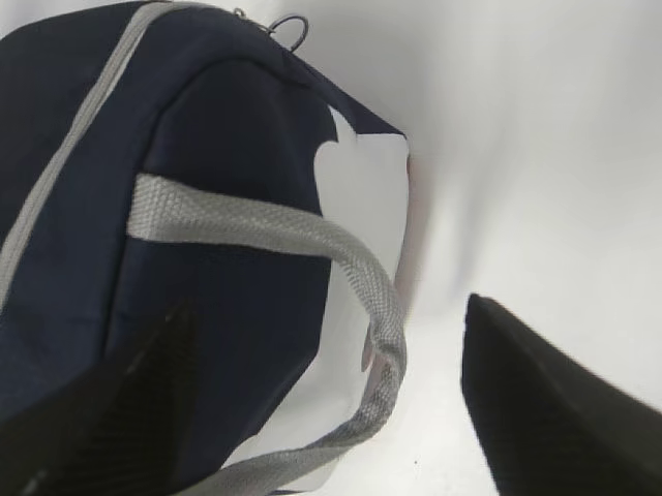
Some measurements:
Determine the additional camera distance of the spot at <375, 474> over the spot at <171, 353>. Measure in cm. Roughly is fine.
24 cm
Determine the additional camera distance of the spot at <585, 301> over the spot at <64, 236>. Measure in cm. Roughly is fine.
17 cm
Determine the additional camera distance of the spot at <107, 265> over the spot at <602, 477>. Measure in cm. Roughly is fine.
6 cm
dist the spot at <375, 474> to the spot at <562, 199> in cm? Roughly is fine.
22 cm
What's the depth to the spot at <562, 199> in cm? Roughly is fine.
30 cm
